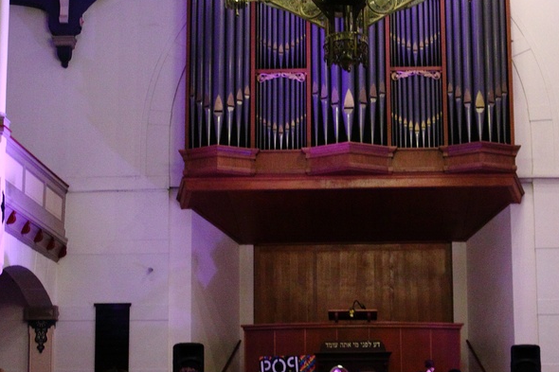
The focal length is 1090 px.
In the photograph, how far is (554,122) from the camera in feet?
48.7

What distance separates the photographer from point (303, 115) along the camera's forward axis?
14.0 m

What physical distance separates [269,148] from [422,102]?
204 centimetres

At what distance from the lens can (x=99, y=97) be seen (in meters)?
15.4

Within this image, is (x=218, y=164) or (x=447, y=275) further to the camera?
(x=447, y=275)

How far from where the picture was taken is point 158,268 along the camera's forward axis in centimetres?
1479

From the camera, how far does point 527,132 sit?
14854 millimetres

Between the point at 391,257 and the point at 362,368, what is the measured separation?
11.7ft

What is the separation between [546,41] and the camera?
15.1 meters

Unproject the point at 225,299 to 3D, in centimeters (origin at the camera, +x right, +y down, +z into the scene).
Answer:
(-79, 167, 1598)

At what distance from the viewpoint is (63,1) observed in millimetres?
15526

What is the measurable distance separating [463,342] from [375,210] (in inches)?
115

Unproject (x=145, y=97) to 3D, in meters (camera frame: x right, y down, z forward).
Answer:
(-1.87, -1.23, 15.34)

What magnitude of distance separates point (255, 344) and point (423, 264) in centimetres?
364

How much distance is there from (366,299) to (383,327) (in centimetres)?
249

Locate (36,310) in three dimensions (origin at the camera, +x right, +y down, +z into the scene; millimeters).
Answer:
(-3269, 1686, 14767)

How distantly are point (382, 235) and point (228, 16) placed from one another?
4.18m

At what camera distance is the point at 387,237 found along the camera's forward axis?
54.1 feet

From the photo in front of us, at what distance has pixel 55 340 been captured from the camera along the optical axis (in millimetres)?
14806

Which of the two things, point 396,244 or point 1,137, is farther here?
point 396,244
